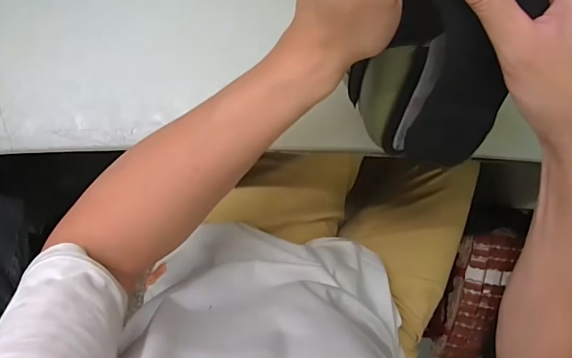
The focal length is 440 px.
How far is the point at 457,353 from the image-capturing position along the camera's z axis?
2.127 feet

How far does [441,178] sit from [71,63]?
500 mm

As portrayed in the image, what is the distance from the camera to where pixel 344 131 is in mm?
433

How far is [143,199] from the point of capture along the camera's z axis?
11.56 inches

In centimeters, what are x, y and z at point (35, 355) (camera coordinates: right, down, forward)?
(-14.0, 9.7, 20.3)

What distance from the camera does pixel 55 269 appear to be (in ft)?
0.868

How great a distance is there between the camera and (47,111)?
1.255 feet

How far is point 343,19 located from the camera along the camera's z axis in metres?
0.234

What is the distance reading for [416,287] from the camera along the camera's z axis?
561 millimetres

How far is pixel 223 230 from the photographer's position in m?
0.484

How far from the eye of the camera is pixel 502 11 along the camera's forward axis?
7.69 inches

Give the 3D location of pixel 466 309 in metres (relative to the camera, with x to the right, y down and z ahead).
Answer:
(0.293, 0.203, 0.643)

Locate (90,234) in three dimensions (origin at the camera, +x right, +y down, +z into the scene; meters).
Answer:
(-0.141, 0.038, 0.293)
